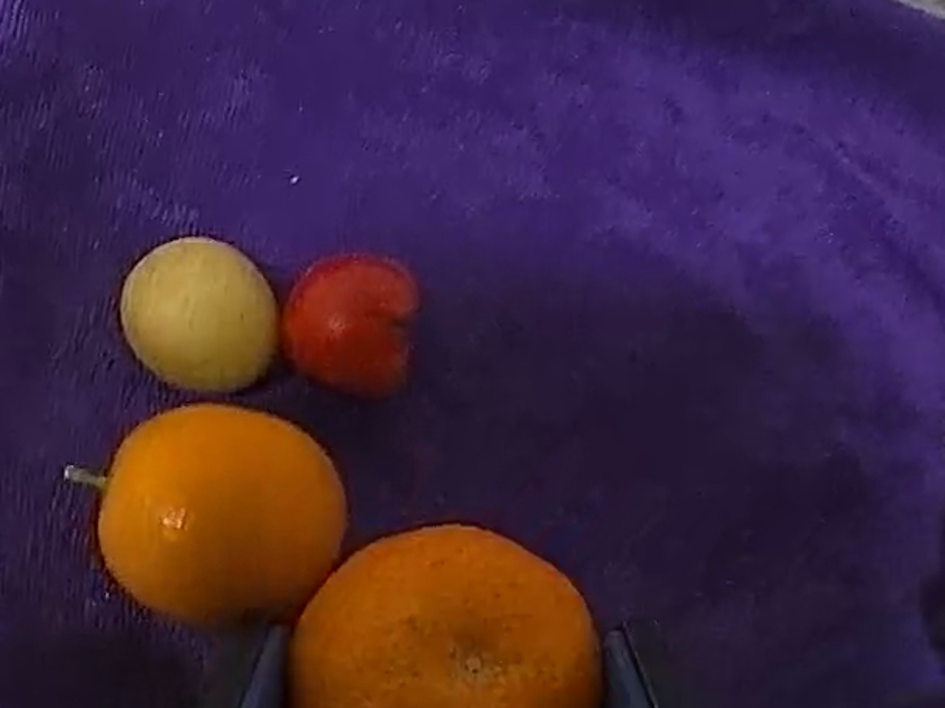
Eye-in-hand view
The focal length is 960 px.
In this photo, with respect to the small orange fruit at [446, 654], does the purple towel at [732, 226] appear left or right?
right
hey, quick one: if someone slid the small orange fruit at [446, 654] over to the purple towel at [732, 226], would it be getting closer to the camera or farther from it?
farther
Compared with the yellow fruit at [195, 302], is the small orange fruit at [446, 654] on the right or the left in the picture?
right
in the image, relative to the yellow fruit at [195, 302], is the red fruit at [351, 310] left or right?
right
